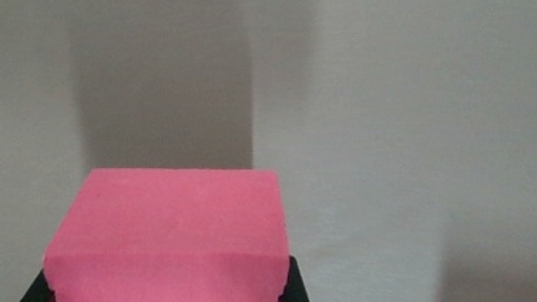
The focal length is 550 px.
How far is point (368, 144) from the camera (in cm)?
22.6
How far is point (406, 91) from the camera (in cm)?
22.2
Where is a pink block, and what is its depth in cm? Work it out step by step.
Position in the image: (165, 262)
Opposite edges: (57, 299), (277, 299)
Apparent size = 277 - 57 = 220 px
Actual size ≈ 5.3 cm
Depth = focal length × actual size / apparent size = 550 × 5.3 / 220 = 13.2 cm
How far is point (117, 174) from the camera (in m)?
0.177
